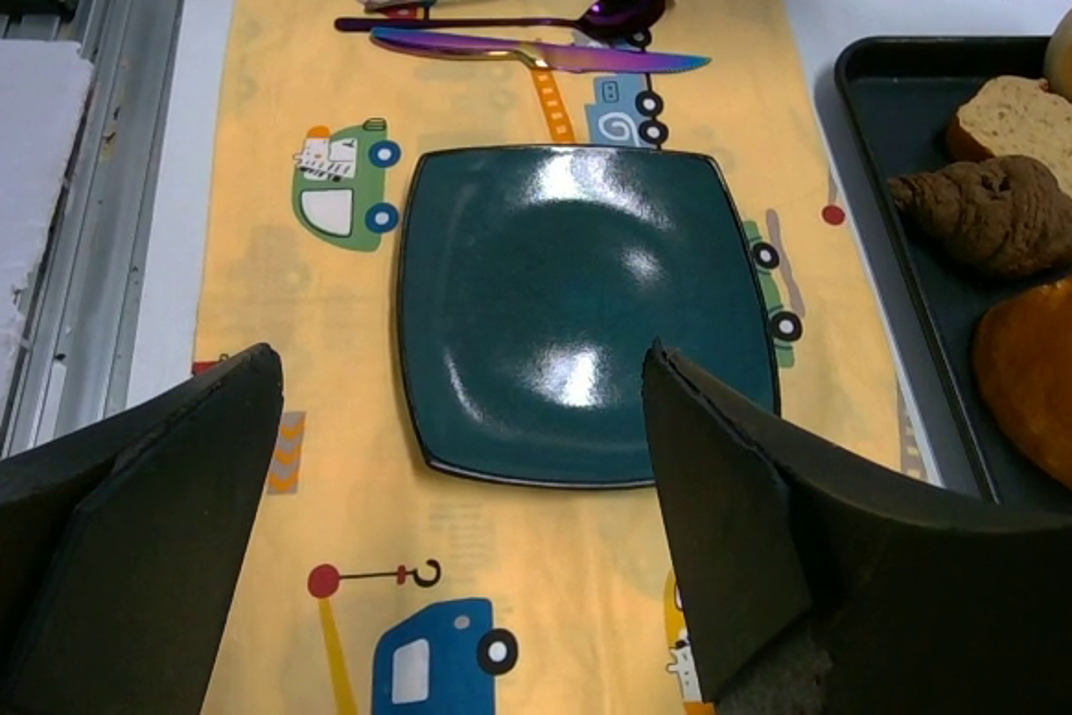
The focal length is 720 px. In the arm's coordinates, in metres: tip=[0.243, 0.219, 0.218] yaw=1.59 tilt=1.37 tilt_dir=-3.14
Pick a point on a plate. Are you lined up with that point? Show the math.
Plate: pixel (551, 258)
Spot straight below the gripper: (428, 524)
Error right in the picture ≈ 0.056 m
Error up in the picture ≈ 0.131 m
Picture right, in the arm's axes = (cos(yaw), sin(yaw)) = (cos(1.59), sin(1.59)) = (-0.019, 1.000)
Picture up, in the arm's axes = (-sin(yaw), cos(yaw)) = (-1.000, -0.019)
Move = error right × picture right + error up × picture up = 0.056 × (-0.019, 1.000) + 0.131 × (-1.000, -0.019) = (-0.132, 0.054) m
Target = tip + move = (0.243, 0.219) + (-0.132, 0.054) = (0.111, 0.273) m
Distance to move = √((-0.132)² + 0.054²) = 0.143 m
Lined up (within 0.02 m)? 0.143 ≥ 0.02, so no
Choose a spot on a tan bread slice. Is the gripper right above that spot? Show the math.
Tan bread slice: pixel (1013, 117)
Spot straight below the gripper: (428, 524)
Error right in the picture ≈ 0.343 m
Error up in the picture ≈ 0.242 m
Picture right, in the arm's axes = (cos(yaw), sin(yaw)) = (cos(1.59), sin(1.59)) = (-0.019, 1.000)
Picture up, in the arm's axes = (-sin(yaw), cos(yaw)) = (-1.000, -0.019)
Move = error right × picture right + error up × picture up = 0.343 × (-0.019, 1.000) + 0.242 × (-1.000, -0.019) = (-0.249, 0.338) m
Target = tip + move = (0.243, 0.219) + (-0.249, 0.338) = (-0.006, 0.557) m
Distance to move = √((-0.249)² + 0.338²) = 0.420 m
Lined up (within 0.02 m)? 0.420 ≥ 0.02, so no
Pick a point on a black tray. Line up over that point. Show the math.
Black tray: pixel (903, 87)
Spot straight below the gripper: (428, 524)
Error right in the picture ≈ 0.296 m
Error up in the picture ≈ 0.282 m
Picture right, in the arm's axes = (cos(yaw), sin(yaw)) = (cos(1.59), sin(1.59)) = (-0.019, 1.000)
Picture up, in the arm's axes = (-sin(yaw), cos(yaw)) = (-1.000, -0.019)
Move = error right × picture right + error up × picture up = 0.296 × (-0.019, 1.000) + 0.282 × (-1.000, -0.019) = (-0.288, 0.291) m
Target = tip + move = (0.243, 0.219) + (-0.288, 0.291) = (-0.045, 0.510) m
Distance to move = √((-0.288)² + 0.291²) = 0.409 m
Lined up to begin with (within 0.02 m)? 0.409 ≥ 0.02, so no
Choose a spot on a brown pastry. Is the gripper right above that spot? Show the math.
Brown pastry: pixel (1001, 216)
Spot straight below the gripper: (428, 524)
Error right in the picture ≈ 0.294 m
Error up in the picture ≈ 0.157 m
Picture right, in the arm's axes = (cos(yaw), sin(yaw)) = (cos(1.59), sin(1.59)) = (-0.019, 1.000)
Picture up, in the arm's axes = (-sin(yaw), cos(yaw)) = (-1.000, -0.019)
Move = error right × picture right + error up × picture up = 0.294 × (-0.019, 1.000) + 0.157 × (-1.000, -0.019) = (-0.163, 0.291) m
Target = tip + move = (0.243, 0.219) + (-0.163, 0.291) = (0.080, 0.510) m
Distance to move = √((-0.163)² + 0.291²) = 0.334 m
Lined up (within 0.02 m)? 0.334 ≥ 0.02, so no
